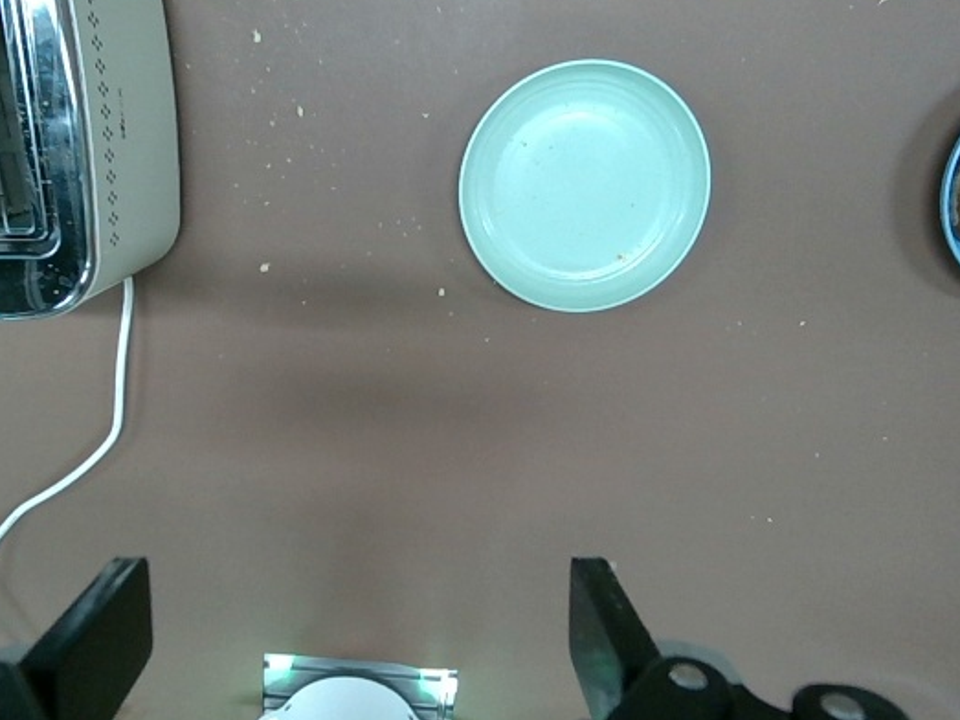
Forward gap along the tool axis between gripper tips and the toaster at (37, 11)?
A: 0.237 meters
B: 0.378 meters
C: 0.148 meters
D: 0.604 meters
A
Is the toaster at (37, 11) sitting left or right of the fingertips?
A: right
B: left
B
In the wrist image, what vertical offset does the toaster at (37, 11) have from the end effector's pointing axis?
A: down: 0.201 meters
B: up: 0.201 meters
B
